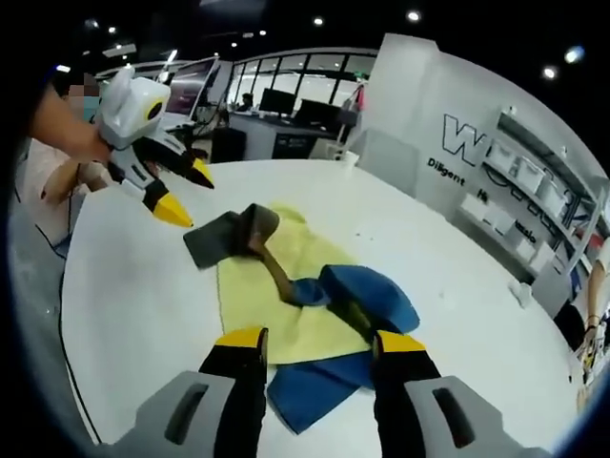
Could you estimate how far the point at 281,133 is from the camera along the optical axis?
193.4 cm

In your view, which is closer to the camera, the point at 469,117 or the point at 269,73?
the point at 469,117

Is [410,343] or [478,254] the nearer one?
[410,343]

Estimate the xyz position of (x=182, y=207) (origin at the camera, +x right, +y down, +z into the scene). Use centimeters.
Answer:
(-14.5, -3.3, 18.1)

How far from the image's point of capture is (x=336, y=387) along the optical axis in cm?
17.2

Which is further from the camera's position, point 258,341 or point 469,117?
point 469,117

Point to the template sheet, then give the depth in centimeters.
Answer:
[262,305], 23.3 centimeters

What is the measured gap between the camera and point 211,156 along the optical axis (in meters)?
2.397

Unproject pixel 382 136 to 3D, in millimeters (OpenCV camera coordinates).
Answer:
(396, -611, 1058)

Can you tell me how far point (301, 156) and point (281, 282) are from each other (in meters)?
2.293

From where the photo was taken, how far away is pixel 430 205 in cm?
223.5

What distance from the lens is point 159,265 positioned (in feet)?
0.738

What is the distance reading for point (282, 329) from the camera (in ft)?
0.683

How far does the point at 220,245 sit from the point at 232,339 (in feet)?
0.782

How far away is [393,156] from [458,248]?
75.4cm

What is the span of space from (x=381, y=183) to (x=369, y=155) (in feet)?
0.901

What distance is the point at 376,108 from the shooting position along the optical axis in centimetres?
209.2

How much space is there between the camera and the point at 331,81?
300.6 cm
